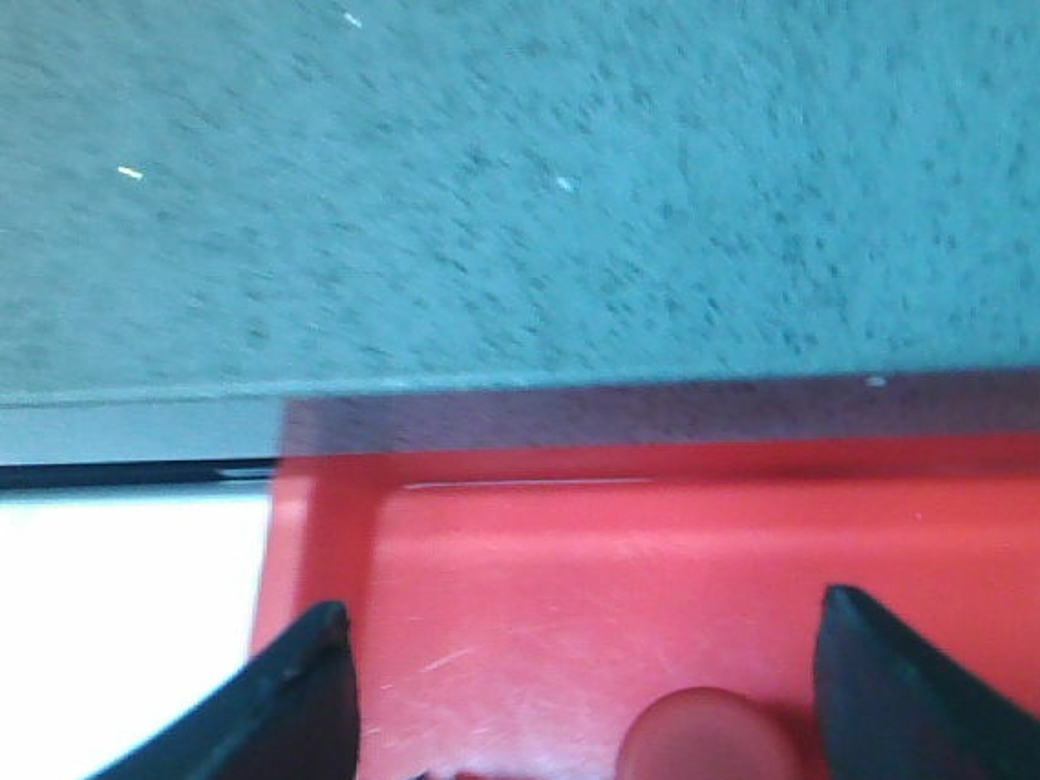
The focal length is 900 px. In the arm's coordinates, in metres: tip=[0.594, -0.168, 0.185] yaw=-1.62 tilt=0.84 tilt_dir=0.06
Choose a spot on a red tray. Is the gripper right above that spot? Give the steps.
Red tray: pixel (534, 592)
Where the gripper would land: (652, 745)
Offset right in the picture ≈ -0.039 m
Offset up in the picture ≈ 0.053 m
Picture right, in the arm's axes = (cos(yaw), sin(yaw)) = (cos(-1.62), sin(-1.62)) = (-0.049, -0.999)
Picture up, in the arm's axes = (-sin(yaw), cos(yaw)) = (0.999, -0.049)
Move = offset right * picture right + offset up * picture up = -0.039 * (-0.049, -0.999) + 0.053 * (0.999, -0.049) = (0.055, 0.036) m
Goal = tip + move = (0.594, -0.168) + (0.055, 0.036) = (0.649, -0.132) m
Distance to move = sqrt(0.055^2 + 0.036^2) = 0.066 m
Lined up (within 0.02 m)? 0.066 >= 0.02, so no
